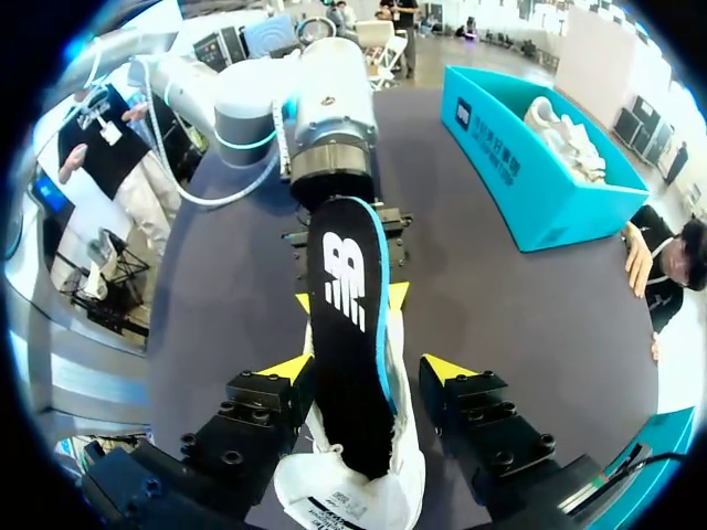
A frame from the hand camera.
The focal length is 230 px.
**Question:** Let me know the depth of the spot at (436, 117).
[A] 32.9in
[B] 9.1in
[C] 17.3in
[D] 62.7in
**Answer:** C

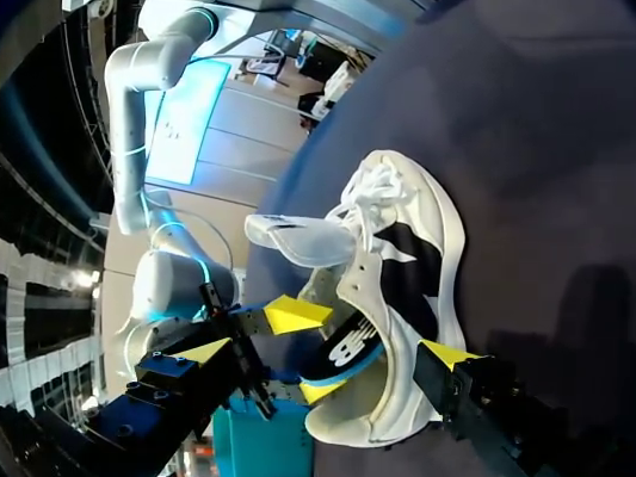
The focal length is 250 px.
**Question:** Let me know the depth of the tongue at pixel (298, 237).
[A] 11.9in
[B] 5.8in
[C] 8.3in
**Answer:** B

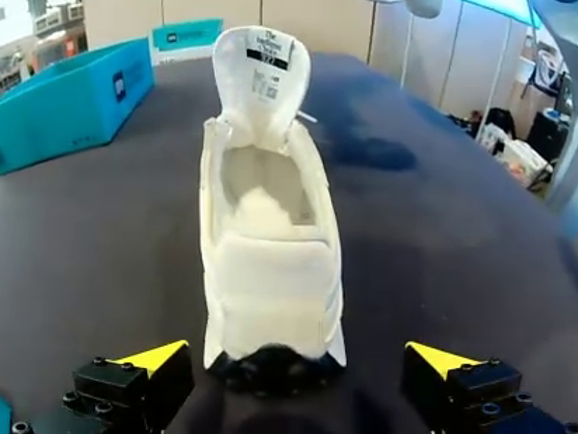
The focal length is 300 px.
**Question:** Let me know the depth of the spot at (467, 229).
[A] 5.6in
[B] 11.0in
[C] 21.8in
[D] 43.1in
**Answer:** B

